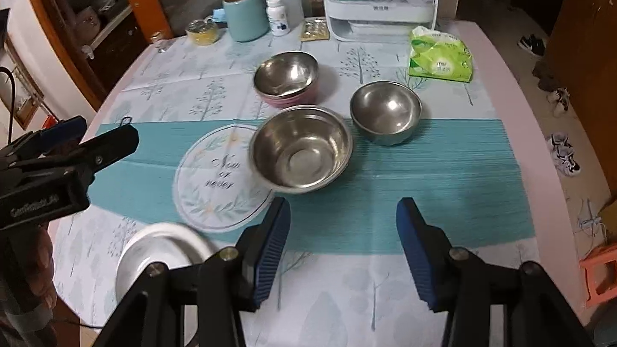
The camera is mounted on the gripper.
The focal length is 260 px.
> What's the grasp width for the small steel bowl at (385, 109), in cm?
My estimate is 11.0 centimeters.
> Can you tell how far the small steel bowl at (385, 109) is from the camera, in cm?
Looks like 41.0 centimeters.
